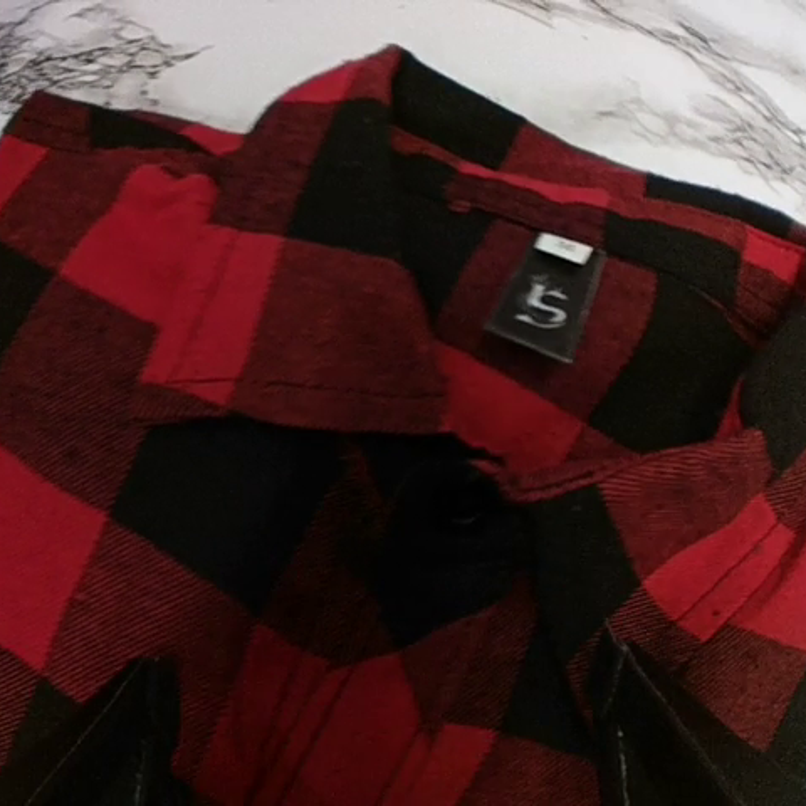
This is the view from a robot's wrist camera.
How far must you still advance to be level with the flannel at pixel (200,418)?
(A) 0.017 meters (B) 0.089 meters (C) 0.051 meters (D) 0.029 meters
D
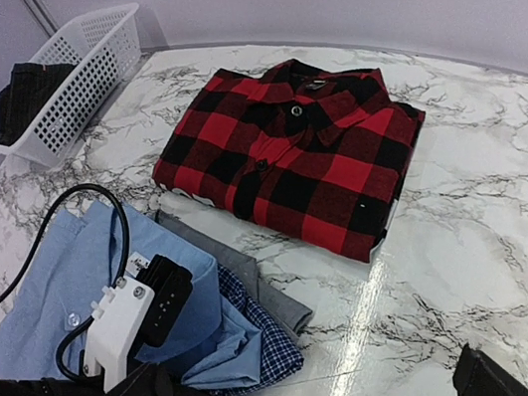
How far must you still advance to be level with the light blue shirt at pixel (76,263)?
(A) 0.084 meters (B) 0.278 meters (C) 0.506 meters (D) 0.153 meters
D
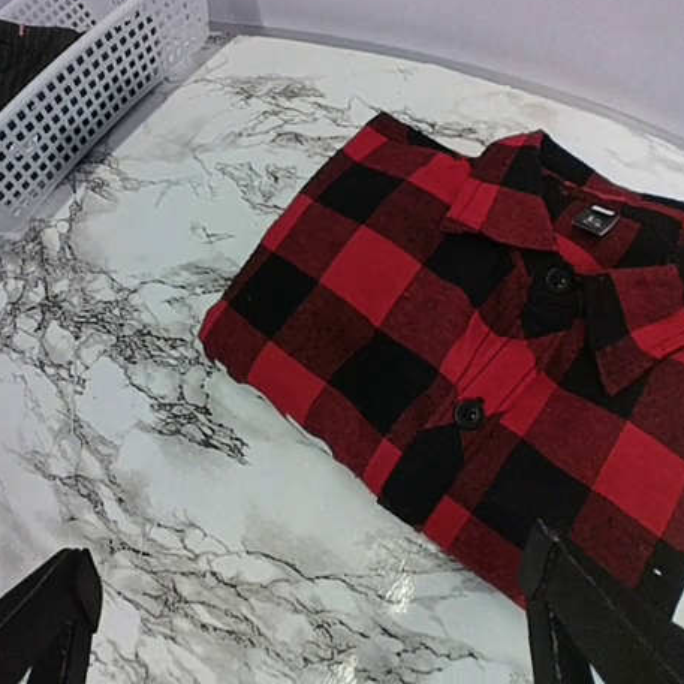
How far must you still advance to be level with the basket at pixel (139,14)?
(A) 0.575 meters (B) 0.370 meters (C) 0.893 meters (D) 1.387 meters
B
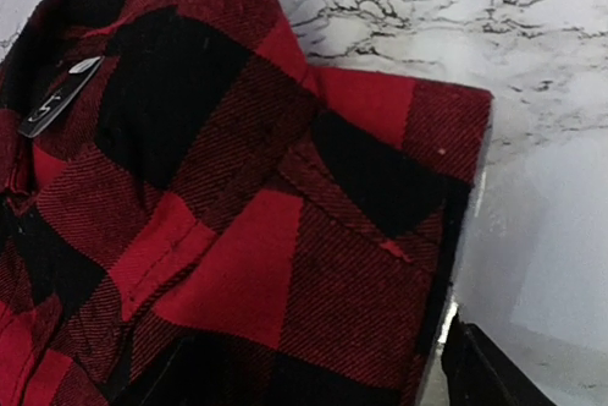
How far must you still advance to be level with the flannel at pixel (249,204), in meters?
0.013 meters
